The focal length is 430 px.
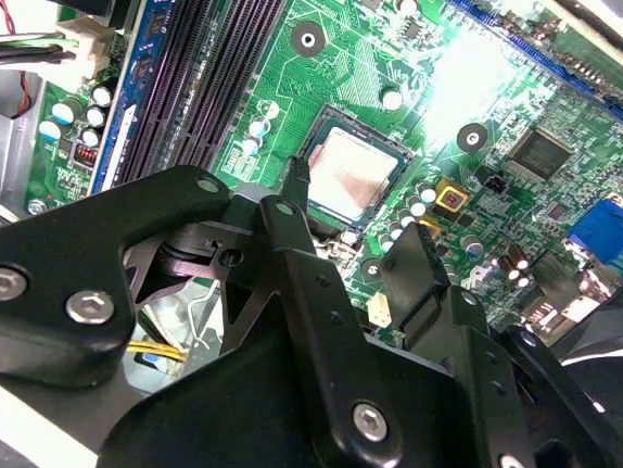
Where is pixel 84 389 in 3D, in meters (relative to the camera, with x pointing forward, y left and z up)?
(0.064, 0.034, -0.023)

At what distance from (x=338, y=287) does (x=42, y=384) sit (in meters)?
0.052

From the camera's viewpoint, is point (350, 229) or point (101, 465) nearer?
point (101, 465)

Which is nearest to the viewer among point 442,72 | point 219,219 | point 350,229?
point 219,219

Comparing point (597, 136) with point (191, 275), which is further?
point (597, 136)

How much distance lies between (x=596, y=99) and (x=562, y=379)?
0.092 meters

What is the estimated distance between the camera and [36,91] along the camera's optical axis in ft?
0.568

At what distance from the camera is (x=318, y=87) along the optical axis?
0.164 metres

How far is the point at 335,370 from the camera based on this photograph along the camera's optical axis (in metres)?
0.068

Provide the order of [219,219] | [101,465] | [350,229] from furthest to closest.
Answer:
[350,229]
[219,219]
[101,465]

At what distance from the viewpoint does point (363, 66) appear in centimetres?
15.9

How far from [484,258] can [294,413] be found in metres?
0.162

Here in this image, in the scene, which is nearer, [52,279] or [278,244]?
[52,279]

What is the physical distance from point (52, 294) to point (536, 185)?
0.182 metres

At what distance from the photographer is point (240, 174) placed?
183 mm

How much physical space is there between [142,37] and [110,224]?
0.077 metres

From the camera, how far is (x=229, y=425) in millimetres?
60

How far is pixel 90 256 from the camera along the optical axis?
72 millimetres

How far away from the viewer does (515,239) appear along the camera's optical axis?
7.74 inches

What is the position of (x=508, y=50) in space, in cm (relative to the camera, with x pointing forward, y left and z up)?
(15.5, -7.2, 6.7)

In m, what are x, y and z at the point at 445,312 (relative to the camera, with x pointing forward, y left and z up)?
(0.114, -0.036, -0.021)

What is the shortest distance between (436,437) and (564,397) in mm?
44

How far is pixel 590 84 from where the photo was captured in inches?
5.35
